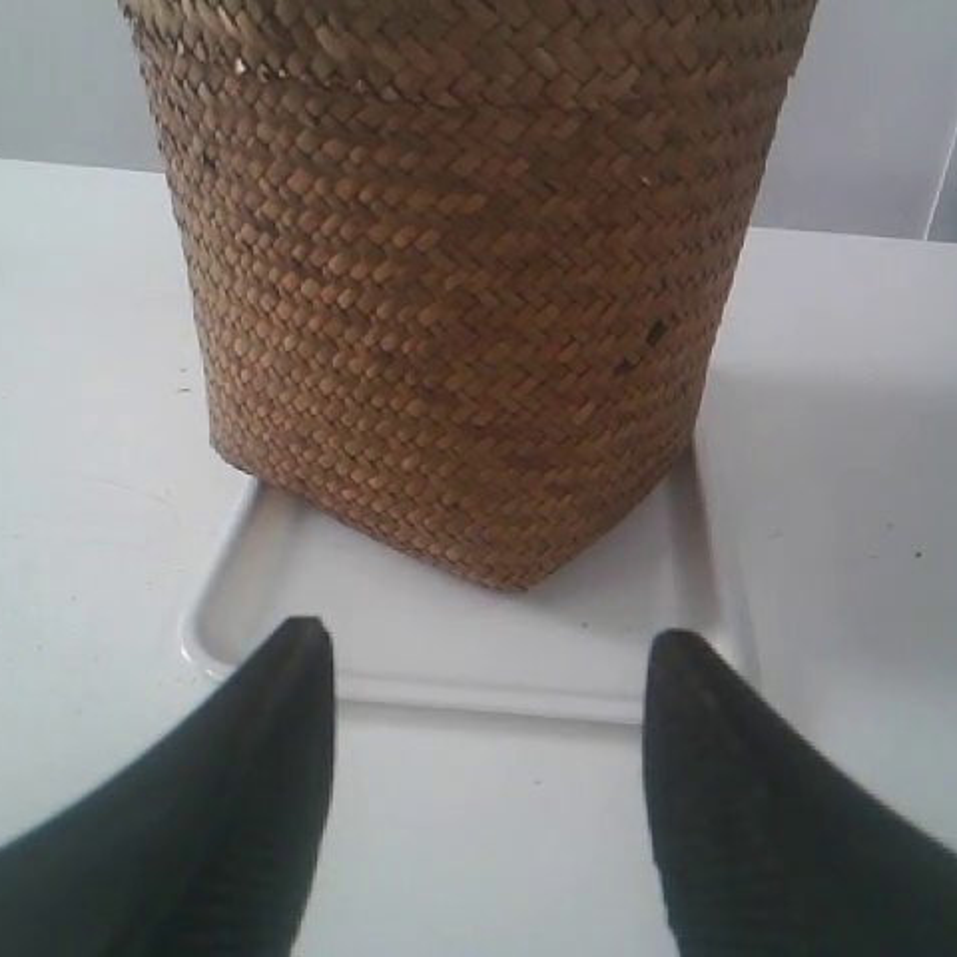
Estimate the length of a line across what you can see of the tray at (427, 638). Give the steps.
True size ≈ 18.8 cm
Edges: (187, 623), (720, 583)
Size in the image = √((720 - 187)² + (623 - 583)²) = 534 px
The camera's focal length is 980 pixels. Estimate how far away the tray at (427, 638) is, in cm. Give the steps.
Distance = focal length × true size / size in the image = 980 × 18.8 / 534 = 34.5 cm
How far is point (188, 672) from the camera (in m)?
0.314
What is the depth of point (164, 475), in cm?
39.6
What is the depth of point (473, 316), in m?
0.269
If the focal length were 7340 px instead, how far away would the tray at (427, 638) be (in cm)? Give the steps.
Distance = focal length × true size / size in the image = 7340 × 18.8 / 534 = 258.4 cm
